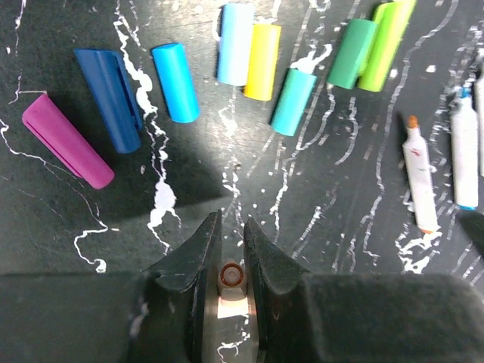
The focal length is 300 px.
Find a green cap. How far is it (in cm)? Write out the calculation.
Location: (360, 29)
Opposite edges: (339, 48), (365, 57)
Span in the image = √((365 − 339)² + (57 − 48)²) = 28 px
Actual span ≈ 1.3 cm
Distance = focal length × actual span / span in the image = 300 × 1.3 / 28 = 13.9 cm
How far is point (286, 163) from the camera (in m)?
0.167
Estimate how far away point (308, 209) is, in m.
0.190
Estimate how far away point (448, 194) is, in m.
0.233
